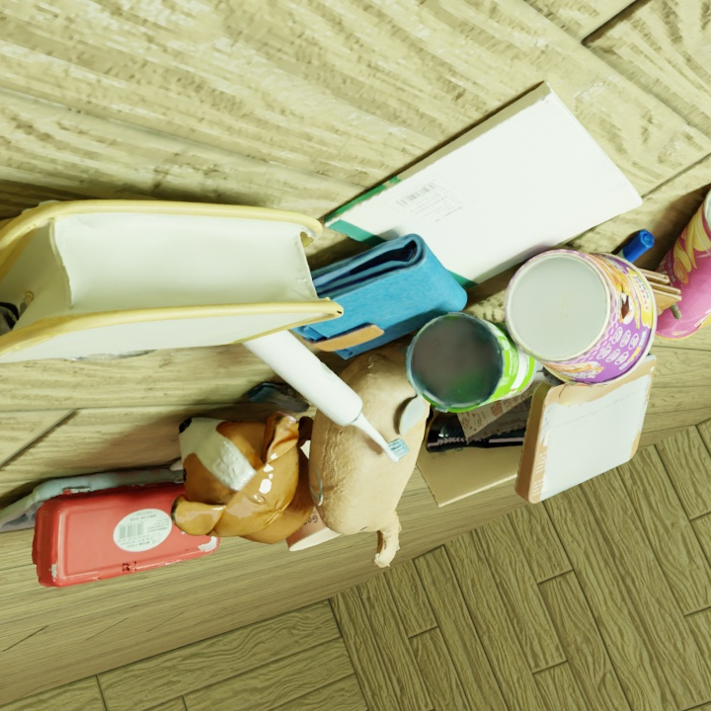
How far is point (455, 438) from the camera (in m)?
0.994
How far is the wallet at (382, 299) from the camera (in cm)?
60.9
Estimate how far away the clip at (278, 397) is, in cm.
76.8
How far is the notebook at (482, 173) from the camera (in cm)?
58.6
